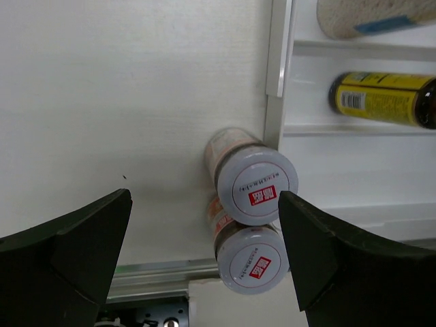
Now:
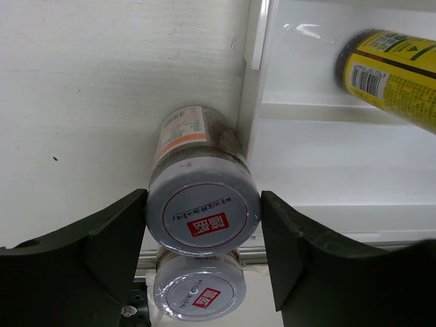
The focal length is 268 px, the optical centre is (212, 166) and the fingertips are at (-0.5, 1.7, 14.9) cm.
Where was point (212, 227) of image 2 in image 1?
[265, 198]
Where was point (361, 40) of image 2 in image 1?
[343, 78]
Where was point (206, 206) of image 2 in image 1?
[262, 180]
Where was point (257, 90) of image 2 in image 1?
[282, 111]
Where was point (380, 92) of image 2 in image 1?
[362, 105]
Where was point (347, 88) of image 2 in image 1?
[340, 109]
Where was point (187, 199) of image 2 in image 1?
[249, 174]
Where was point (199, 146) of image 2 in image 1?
[251, 143]
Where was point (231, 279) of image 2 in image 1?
[279, 247]
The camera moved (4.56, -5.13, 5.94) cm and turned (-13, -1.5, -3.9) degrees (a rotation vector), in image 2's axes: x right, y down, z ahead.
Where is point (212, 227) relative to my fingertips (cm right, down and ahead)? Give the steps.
Match in image 1: (265, 198)
Lens distortion: small
Without the rotation = (265, 198) rotated by (13, 1.5, 3.9) degrees = (272, 141)
Shift in y = 141 - 227 = -86 px
Pixels from centre = 141 - 166 = -25 px
Depth = (focal length × move down - pixels from centre × move ahead) / shift = (268 × (-5.13) - (-25) × 5.94) / (-86) = (-1374.84 - (-148.5)) / (-86) = -1226.34 / (-86) = 14.3 cm
Right of the camera = (x - centre x) × depth / focal length = (212 - 212) × 14.3 / 268 = 0.0 cm
Down from the camera = (y - centre y) × depth / focal length = (227 - 166) × 14.3 / 268 = 3.3 cm
Offset = (right, down, depth) - fingertips = (0.0, 3.3, 14.3) - (-0.5, 1.7, 14.9) = (0.5, 1.6, -0.6) cm
Is that point where the fingertips would close? yes
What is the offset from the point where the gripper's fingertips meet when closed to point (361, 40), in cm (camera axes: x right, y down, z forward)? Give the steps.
Match in image 1: (343, 78)
Lens distortion: small
Without the rotation = (343, 78) rotated by (13, 1.5, 3.9) degrees = (375, 13)
Shift in y = 13 - 40 = -27 px
Pixels from centre = 13 - 166 = -153 px
Depth = (focal length × move down - pixels from centre × move ahead) / shift = (268 × (-5.13) - (-153) × 5.94) / (-27) = (-1374.84 - (-908.82)) / (-27) = -466.02 / (-27) = 17.3 cm
Right of the camera = (x - centre x) × depth / focal length = (361 - 212) × 17.3 / 268 = 9.6 cm
Down from the camera = (y - centre y) × depth / focal length = (40 - 166) × 17.3 / 268 = -8.1 cm
Offset = (right, down, depth) - fingertips = (9.6, -8.1, 17.3) - (-0.5, 1.7, 14.9) = (10.1, -9.8, 2.4) cm
Is that point where the fingertips would close? no
